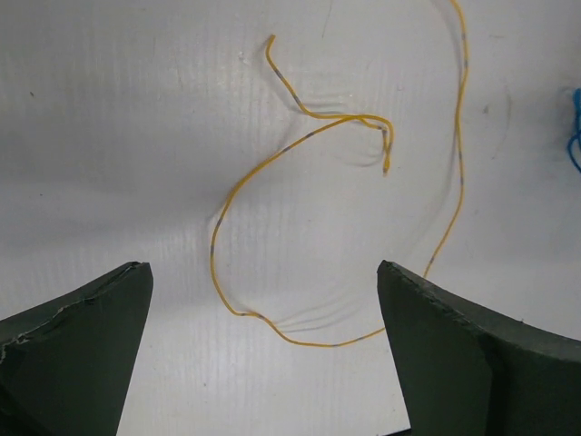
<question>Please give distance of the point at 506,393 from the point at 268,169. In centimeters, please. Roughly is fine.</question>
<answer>About 13 cm apart.</answer>
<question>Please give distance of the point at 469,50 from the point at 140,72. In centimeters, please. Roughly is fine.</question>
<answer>About 16 cm apart.</answer>
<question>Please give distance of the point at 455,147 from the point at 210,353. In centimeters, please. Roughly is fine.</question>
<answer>About 17 cm apart.</answer>
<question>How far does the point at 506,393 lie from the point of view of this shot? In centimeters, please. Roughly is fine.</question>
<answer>Around 7 cm.</answer>
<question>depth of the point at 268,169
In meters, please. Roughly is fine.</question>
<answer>About 0.18 m.</answer>
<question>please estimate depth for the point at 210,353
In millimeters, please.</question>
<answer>Roughly 207 mm.</answer>
